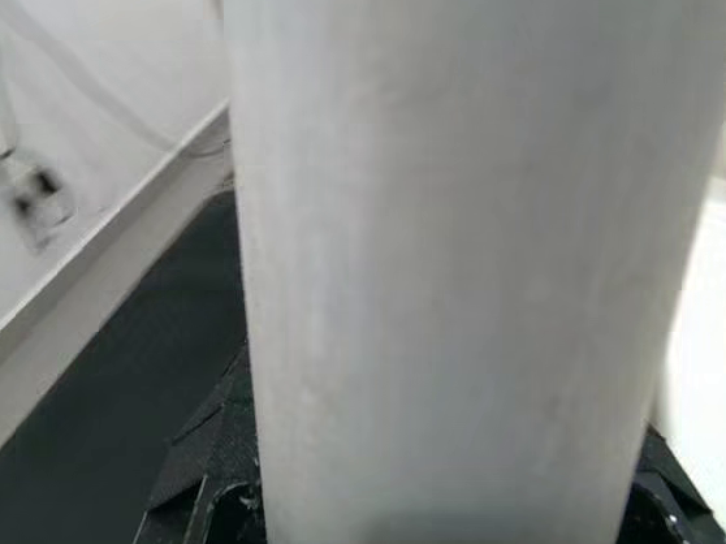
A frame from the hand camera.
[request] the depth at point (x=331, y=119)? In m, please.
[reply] 0.049 meters from the camera.
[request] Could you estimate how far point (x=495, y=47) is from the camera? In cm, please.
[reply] Point (x=495, y=47) sits about 4.6 centimeters away.
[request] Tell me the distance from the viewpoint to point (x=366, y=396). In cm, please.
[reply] About 5.4 centimeters.
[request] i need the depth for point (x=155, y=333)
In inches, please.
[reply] The camera is 10.9 inches from point (x=155, y=333).
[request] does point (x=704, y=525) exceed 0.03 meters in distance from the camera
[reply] yes
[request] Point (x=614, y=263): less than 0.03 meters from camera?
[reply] no
